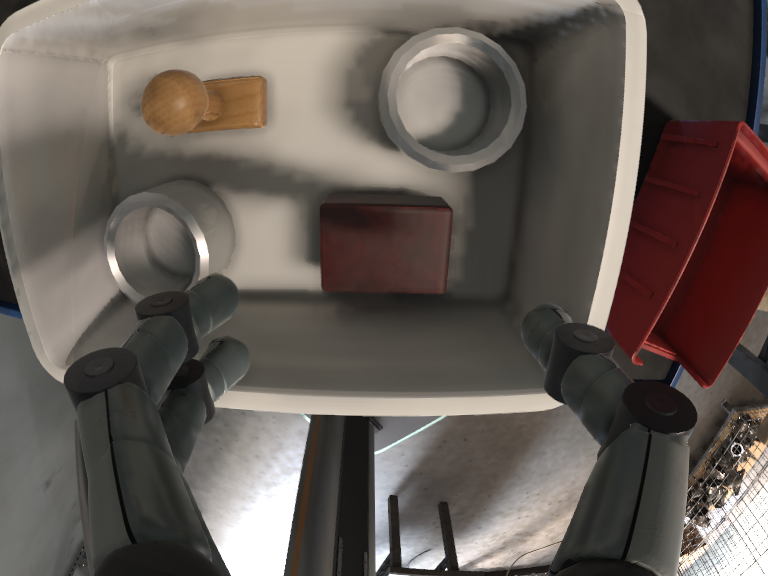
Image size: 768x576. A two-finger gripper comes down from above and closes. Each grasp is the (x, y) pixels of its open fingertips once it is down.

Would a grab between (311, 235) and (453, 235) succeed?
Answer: Yes

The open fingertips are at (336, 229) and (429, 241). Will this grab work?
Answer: No

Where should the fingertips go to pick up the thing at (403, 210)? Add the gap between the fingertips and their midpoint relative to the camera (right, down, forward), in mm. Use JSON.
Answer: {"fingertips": [[309, 228], [455, 243]], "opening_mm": 88, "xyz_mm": [0, -31, 233]}

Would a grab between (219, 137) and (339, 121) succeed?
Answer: No

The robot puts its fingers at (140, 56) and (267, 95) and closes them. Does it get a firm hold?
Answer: No

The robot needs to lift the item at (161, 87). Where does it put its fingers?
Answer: [[181, 156], [199, 53]]

